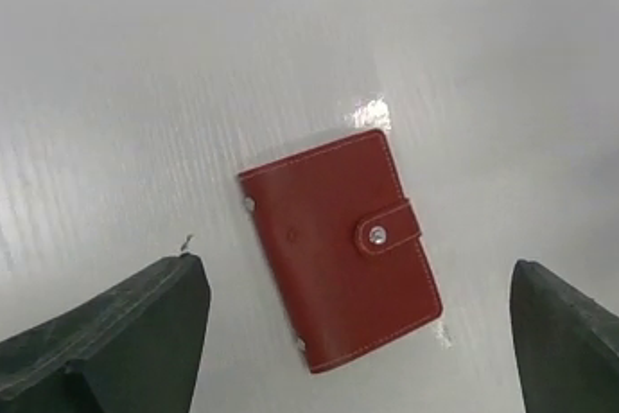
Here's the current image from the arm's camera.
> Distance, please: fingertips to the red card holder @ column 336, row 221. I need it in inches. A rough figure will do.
Approximately 8 in
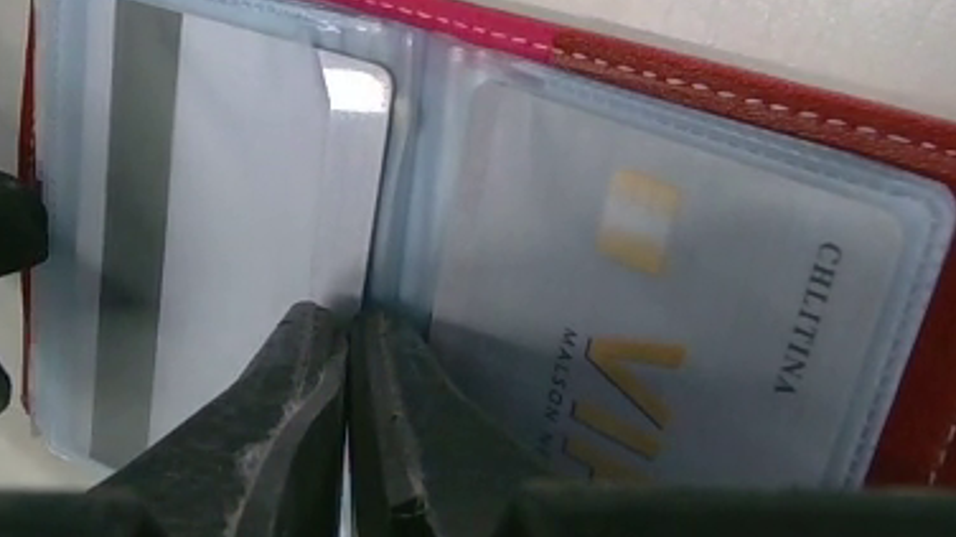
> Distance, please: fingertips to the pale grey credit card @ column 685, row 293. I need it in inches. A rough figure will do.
Approximately 2 in
